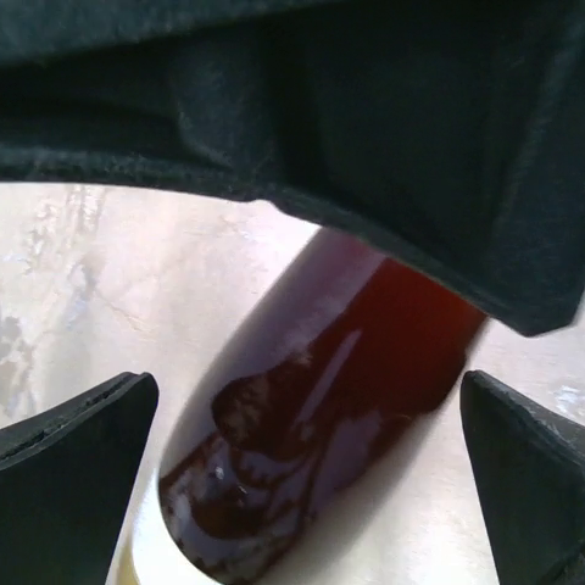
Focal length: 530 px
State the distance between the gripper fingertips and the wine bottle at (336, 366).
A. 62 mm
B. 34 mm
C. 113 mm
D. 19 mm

B

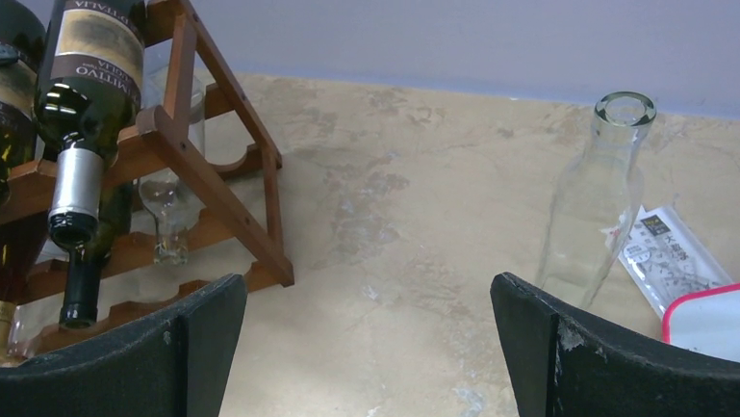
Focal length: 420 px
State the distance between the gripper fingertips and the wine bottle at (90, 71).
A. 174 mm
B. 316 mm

B

